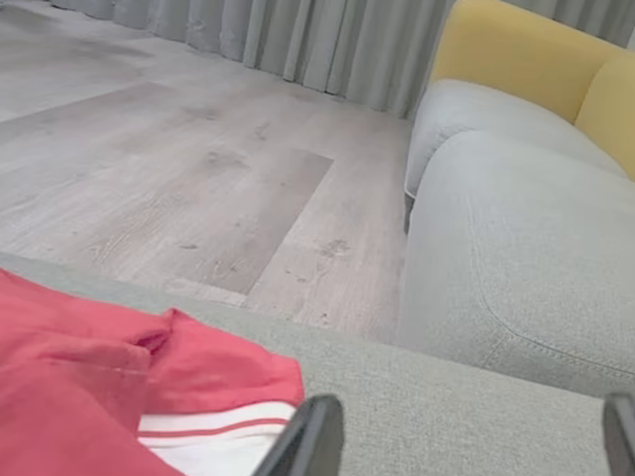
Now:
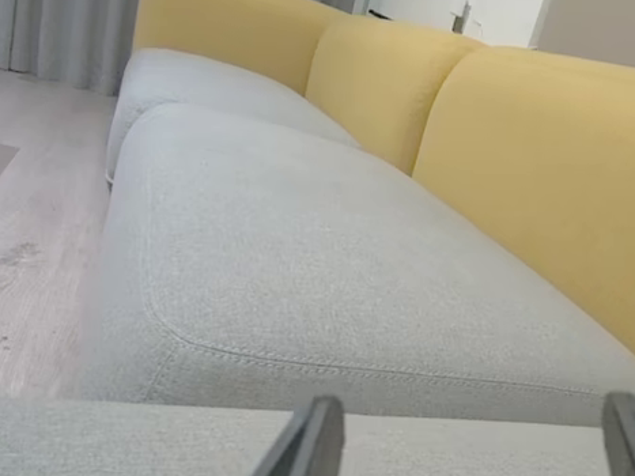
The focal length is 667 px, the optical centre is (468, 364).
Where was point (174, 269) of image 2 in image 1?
[502, 274]
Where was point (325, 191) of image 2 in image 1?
[613, 218]
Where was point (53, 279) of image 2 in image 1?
[359, 271]
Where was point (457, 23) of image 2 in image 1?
out of view
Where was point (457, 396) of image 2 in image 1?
out of view
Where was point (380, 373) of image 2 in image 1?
out of view
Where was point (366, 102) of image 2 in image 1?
out of view
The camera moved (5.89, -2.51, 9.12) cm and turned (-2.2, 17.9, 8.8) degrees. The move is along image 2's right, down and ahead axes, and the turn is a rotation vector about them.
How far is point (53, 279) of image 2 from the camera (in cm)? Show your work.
Same point in image 1: (359, 271)
Lens distortion: too large to triangulate
Depth by eye ≈ 120.4 cm
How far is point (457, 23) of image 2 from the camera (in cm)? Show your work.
Same point in image 1: out of view, so can't triangulate
Depth by eye ≈ 215.7 cm
